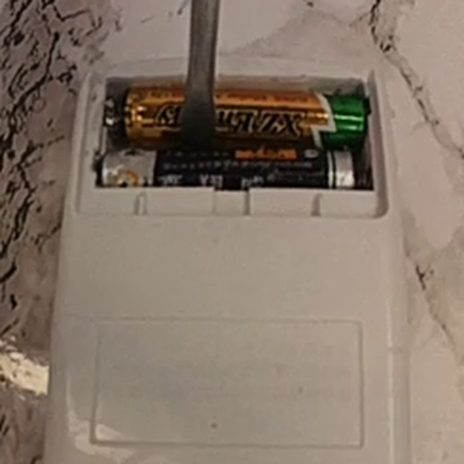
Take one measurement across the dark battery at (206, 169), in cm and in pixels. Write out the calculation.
Actual span ≈ 4.2 cm
Edges: (99, 169), (355, 169)
Span in pixels = 355 − 99 = 256 px
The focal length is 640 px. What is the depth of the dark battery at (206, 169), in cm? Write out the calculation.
Depth = focal length × actual span ÷ span in pixels = 640 × 4.2 ÷ 256 = 10.5 cm
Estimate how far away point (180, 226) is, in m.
0.10
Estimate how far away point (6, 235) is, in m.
0.11
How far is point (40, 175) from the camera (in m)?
0.12
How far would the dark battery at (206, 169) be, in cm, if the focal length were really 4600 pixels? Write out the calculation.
Depth = focal length × actual span ÷ span in pixels = 4600 × 4.2 ÷ 256 = 75.5 cm
